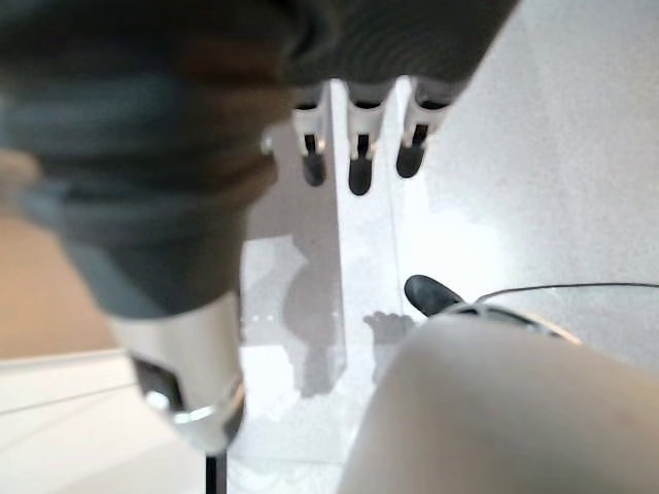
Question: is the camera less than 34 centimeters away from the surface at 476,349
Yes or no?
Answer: yes

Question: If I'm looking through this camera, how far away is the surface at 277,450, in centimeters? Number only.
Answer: 67.7

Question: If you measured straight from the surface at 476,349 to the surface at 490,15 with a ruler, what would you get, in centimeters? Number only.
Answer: 12.3

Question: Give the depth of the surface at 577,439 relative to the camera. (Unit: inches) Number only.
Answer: 4.1

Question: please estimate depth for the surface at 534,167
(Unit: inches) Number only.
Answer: 23.3

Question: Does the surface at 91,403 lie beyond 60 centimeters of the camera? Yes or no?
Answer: no

